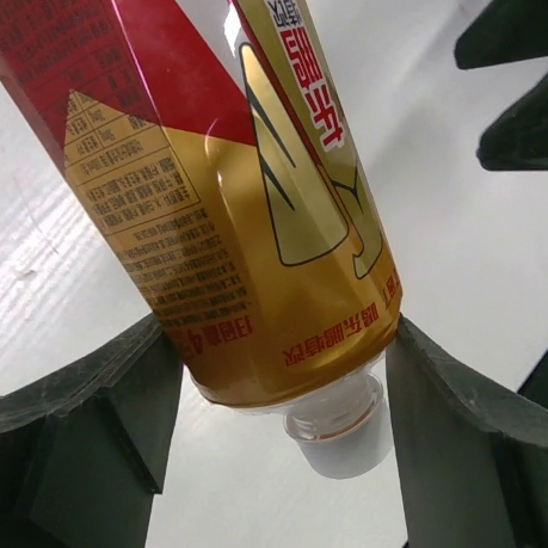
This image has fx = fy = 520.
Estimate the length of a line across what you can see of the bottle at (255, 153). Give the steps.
Real size ≈ 5.9 cm
Opposite edges: (111, 248), (338, 100)
Apparent size = √((338 − 111)² + (248 − 100)²) = 271 px
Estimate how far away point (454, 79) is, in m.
0.334
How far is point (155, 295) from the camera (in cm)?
11.6
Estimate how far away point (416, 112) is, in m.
0.328
